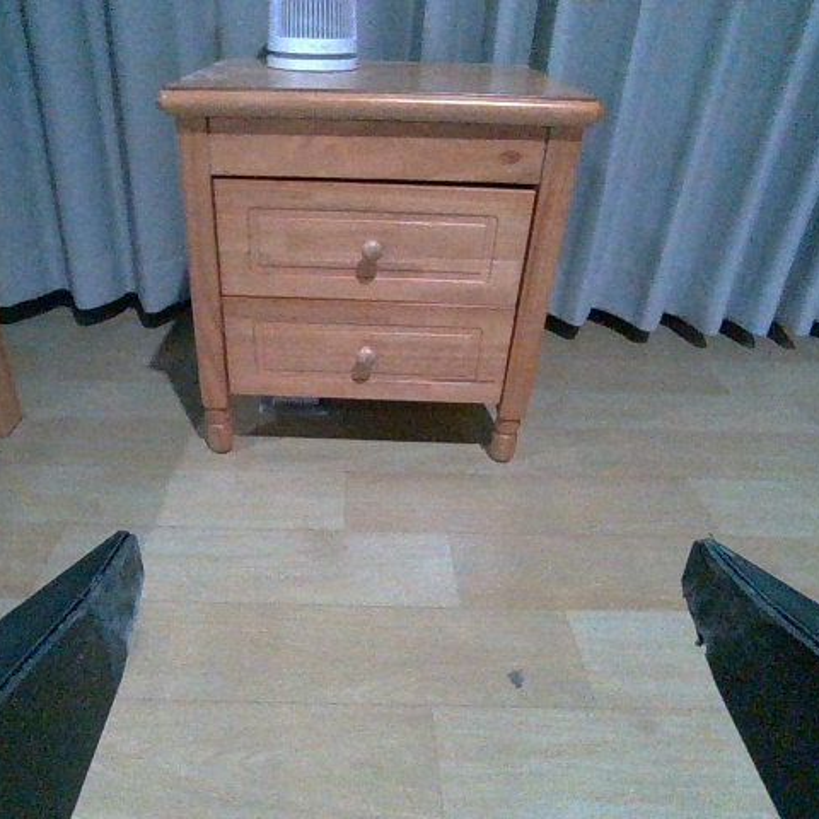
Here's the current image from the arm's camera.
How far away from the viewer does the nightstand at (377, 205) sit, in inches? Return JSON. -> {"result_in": 31.2}
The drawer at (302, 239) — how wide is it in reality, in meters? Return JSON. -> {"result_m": 0.136}
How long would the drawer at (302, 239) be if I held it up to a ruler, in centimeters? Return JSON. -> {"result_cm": 36.4}
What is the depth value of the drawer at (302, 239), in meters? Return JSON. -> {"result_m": 0.813}
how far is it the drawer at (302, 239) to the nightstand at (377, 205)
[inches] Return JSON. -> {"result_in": 3.8}
